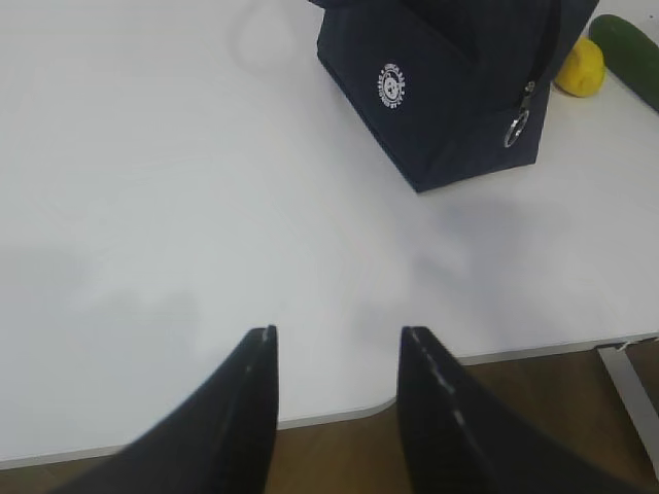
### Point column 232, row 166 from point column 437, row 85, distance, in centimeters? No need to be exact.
16

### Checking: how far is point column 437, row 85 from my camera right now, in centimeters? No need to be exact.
33

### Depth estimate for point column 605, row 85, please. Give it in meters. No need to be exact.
0.49

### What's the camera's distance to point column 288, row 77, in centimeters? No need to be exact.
44

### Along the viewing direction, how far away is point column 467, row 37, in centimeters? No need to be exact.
30

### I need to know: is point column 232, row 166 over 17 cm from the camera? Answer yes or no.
Yes.

